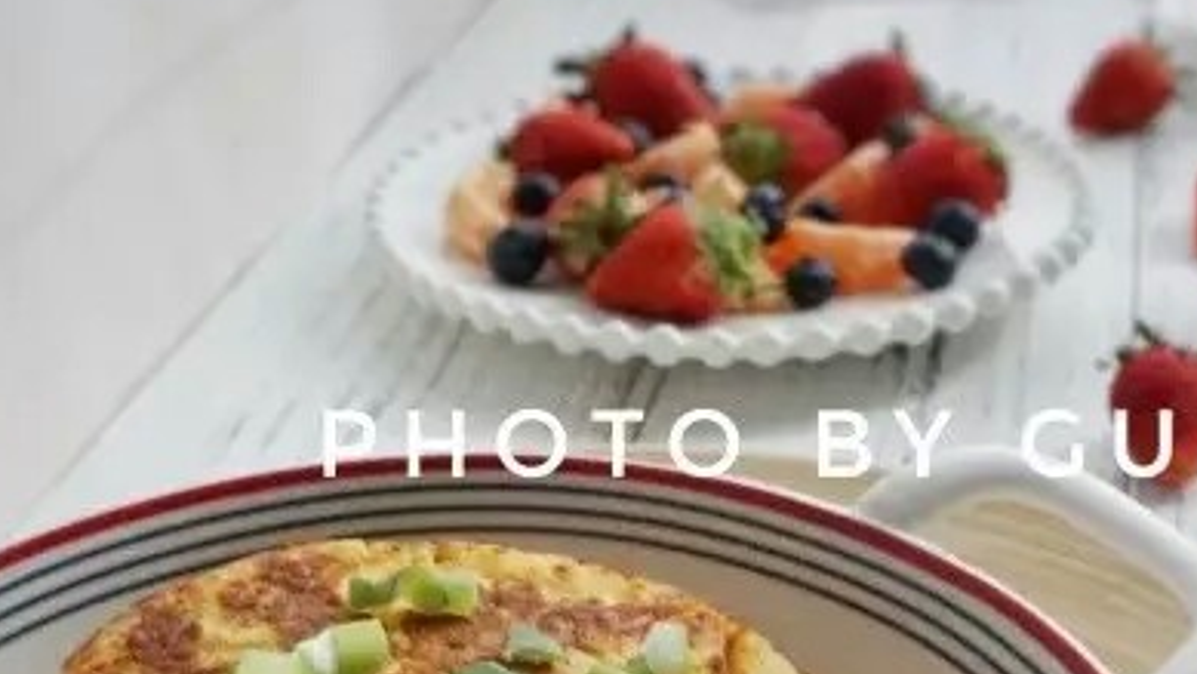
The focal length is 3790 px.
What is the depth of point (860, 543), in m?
0.529
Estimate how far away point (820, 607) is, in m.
0.535
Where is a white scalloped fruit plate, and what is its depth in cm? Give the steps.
Pixel: (740, 337)
Edges: (395, 269), (1078, 256)
Size in pixels = √((1078 - 395)² + (269 - 256)²) = 683 px
True size ≈ 13.4 cm
Depth = focal length · true size / size in pixels = 3790 · 13.4 / 683 = 74.4 cm
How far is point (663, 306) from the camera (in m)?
0.718
